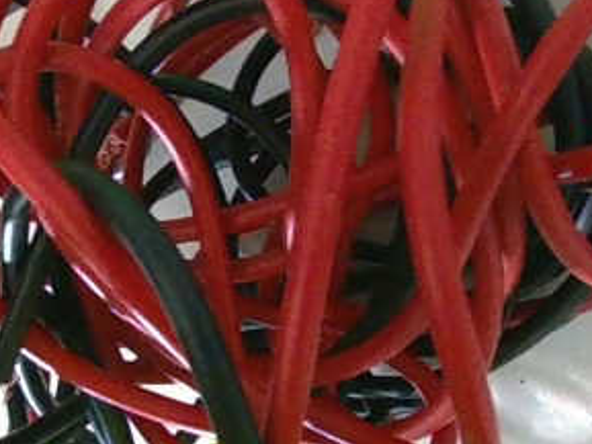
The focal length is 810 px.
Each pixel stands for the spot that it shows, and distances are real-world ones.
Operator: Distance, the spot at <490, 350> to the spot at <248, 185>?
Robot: 44 millimetres
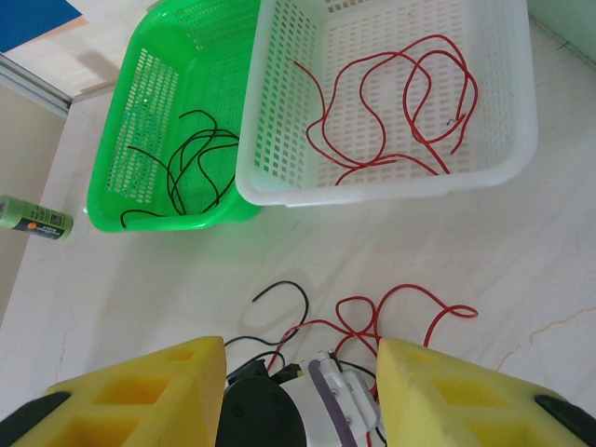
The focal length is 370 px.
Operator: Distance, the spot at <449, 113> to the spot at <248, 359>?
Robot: 358 millimetres
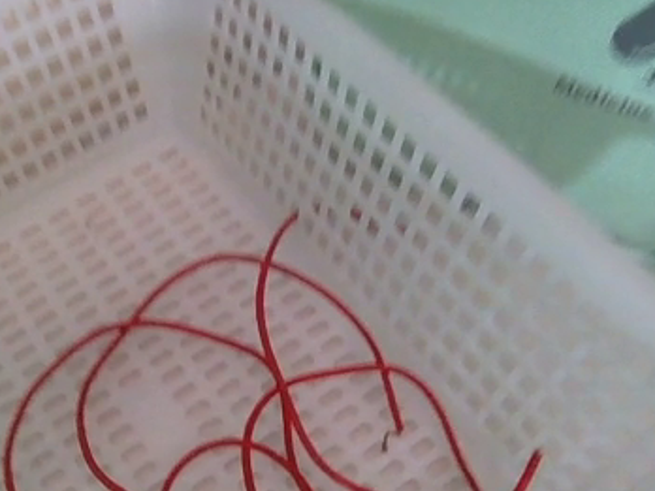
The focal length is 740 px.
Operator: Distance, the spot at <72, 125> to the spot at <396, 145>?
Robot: 164 millimetres
